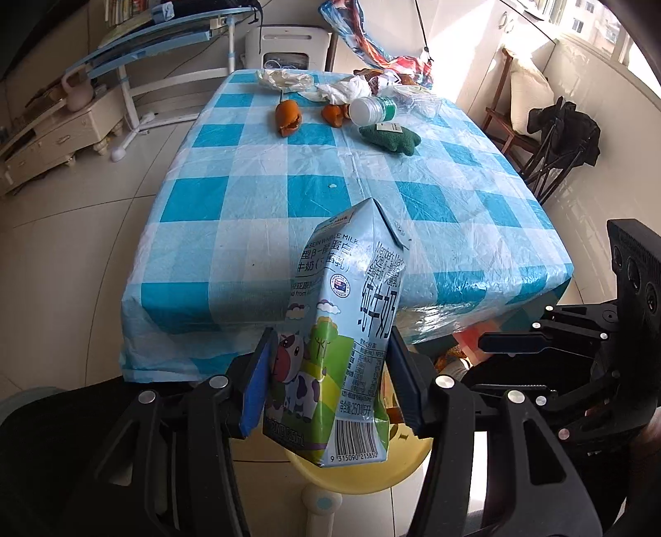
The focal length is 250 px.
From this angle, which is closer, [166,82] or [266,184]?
[266,184]

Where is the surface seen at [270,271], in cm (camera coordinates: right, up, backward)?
(-4.0, -0.2, -17.0)

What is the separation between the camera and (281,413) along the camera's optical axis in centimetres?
9.0

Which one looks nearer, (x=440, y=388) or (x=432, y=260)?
(x=440, y=388)

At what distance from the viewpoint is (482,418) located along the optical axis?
0.061 metres

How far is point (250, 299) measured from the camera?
160mm

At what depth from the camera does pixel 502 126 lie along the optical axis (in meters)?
0.923

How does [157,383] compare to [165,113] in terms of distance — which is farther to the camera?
[165,113]

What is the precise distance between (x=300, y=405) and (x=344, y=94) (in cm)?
33.8

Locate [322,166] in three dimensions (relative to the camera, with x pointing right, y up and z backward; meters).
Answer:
(-0.006, 0.101, -0.241)

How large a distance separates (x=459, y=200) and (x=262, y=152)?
0.218 m

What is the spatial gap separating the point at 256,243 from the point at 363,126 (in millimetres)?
209

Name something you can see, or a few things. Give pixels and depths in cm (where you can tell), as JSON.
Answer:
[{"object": "clear plastic bottle", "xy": [372, 109]}, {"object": "green plush toy", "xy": [391, 138], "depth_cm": 25.9}]

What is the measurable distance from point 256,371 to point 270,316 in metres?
0.078

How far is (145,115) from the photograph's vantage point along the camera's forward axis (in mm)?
983

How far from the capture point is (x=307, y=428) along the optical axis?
0.078 metres

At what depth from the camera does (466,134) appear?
35.7cm

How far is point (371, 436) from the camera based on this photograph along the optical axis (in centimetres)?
8.9
